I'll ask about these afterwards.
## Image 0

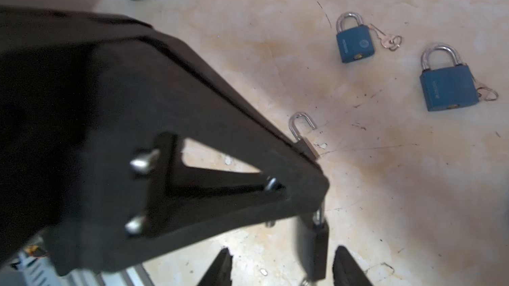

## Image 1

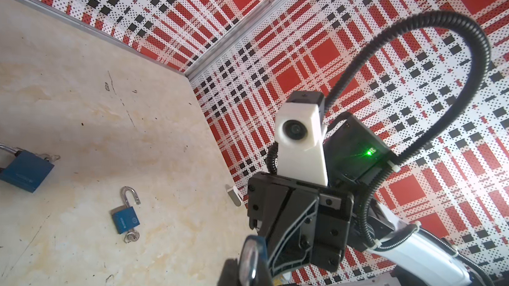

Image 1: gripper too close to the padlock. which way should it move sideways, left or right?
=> Right
